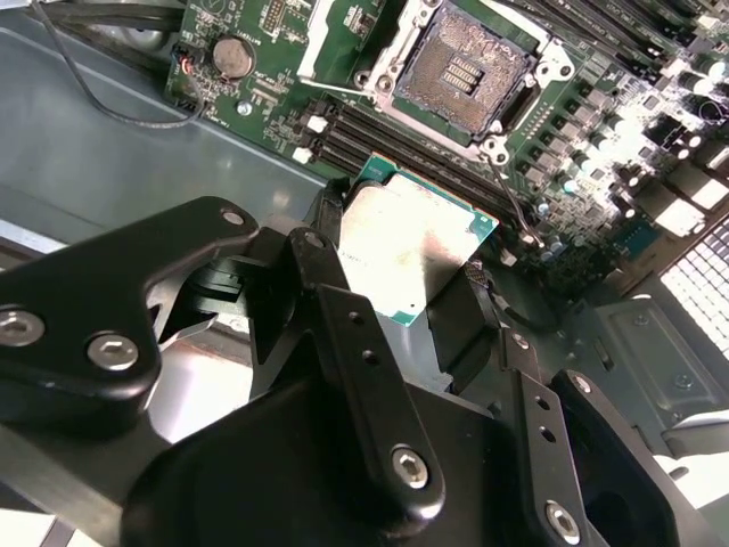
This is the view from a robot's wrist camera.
Q1. Guess how far the cpu at <411, 245> is from the lens.
1. 153 mm
2. 78 mm
A1. 1

Q2. Can you tell me whether the surface at <609, 308> or the surface at <541, 517> is closer to the camera?
1. the surface at <541, 517>
2. the surface at <609, 308>
A2. 1

Q3. For the log: distance between the cpu at <411, 245> and the surface at <584, 122>?
1. 397 mm
2. 254 mm
3. 104 mm
4. 162 mm
A3. 4

Q4. How far does the camera sit from the surface at <320, 141>?
1. 383 mm
2. 254 mm
3. 169 mm
A4. 2

Q5. Camera-to-surface at <706, 337> range?
1. 230 mm
2. 496 mm
A5. 1

Q6. I'm wondering how far the surface at <541, 517> is from the surface at <706, 337>.
1. 320 mm
2. 106 mm
3. 154 mm
4. 222 mm
A6. 4

